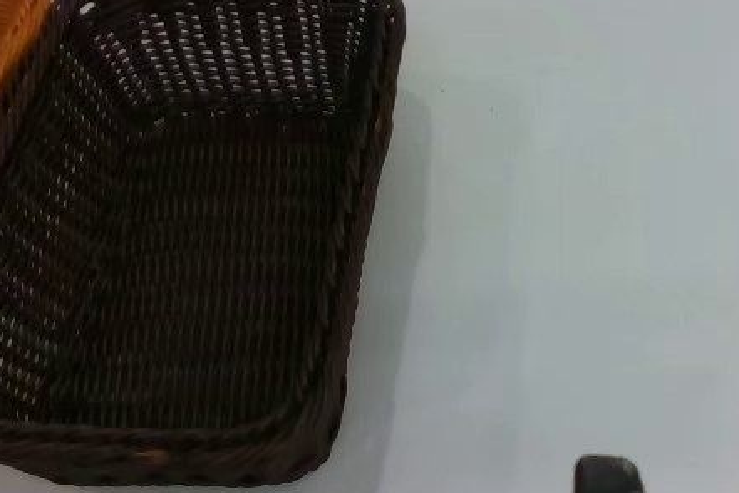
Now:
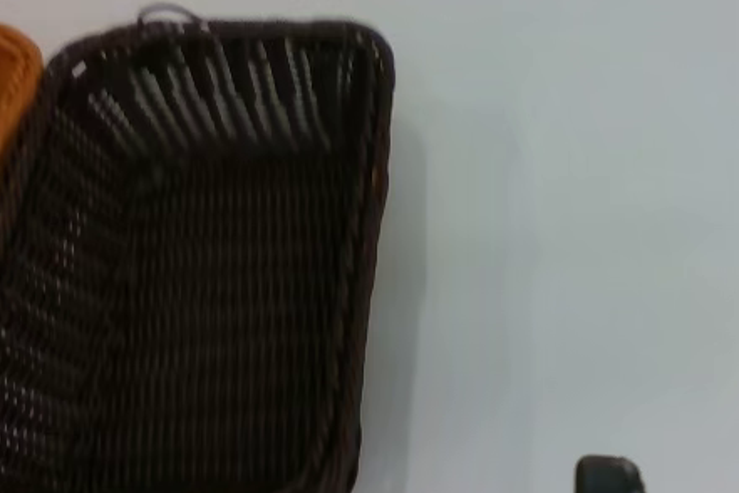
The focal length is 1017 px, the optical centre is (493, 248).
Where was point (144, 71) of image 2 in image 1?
[153, 15]
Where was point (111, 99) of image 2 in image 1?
[117, 42]
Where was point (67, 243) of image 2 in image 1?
[61, 179]
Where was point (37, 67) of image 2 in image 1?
[45, 1]
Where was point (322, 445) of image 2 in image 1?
[307, 378]
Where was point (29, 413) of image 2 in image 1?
[7, 343]
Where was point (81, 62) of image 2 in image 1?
[89, 2]
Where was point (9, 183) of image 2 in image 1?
[5, 111]
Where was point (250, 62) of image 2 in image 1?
[259, 11]
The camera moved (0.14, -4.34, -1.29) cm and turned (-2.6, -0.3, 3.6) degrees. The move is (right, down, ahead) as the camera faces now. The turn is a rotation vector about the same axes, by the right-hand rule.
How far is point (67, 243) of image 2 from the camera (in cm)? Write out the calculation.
Same point in image 1: (61, 179)
Lens distortion: small
Without the rotation = (61, 179) rotated by (2.6, 0.3, -3.6) degrees = (61, 160)
Shift in y = 160 − 243 = -83 px
Pixels from centre = 160 − 248 = -88 px
Depth = (focal length × move down − pixels from centre × move ahead) / shift = (1017 × (-4.34) − (-88) × (-1.29)) / (-83) = (-4413.78 − 113.52) / (-83) = -4527.3 / (-83) = 54.5 cm
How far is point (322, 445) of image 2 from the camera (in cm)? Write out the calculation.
Same point in image 1: (307, 378)
Lens distortion: small
Without the rotation = (307, 378) rotated by (2.6, 0.3, -3.6) degrees = (320, 342)
Shift in y = 342 − 445 = -103 px
Pixels from centre = 342 − 248 = 94 px
Depth = (focal length × move down − pixels from centre × move ahead) / shift = (1017 × (-4.34) − 94 × (-1.29)) / (-103) = (-4413.78 − (-121.26)) / (-103) = -4292.52 / (-103) = 41.7 cm
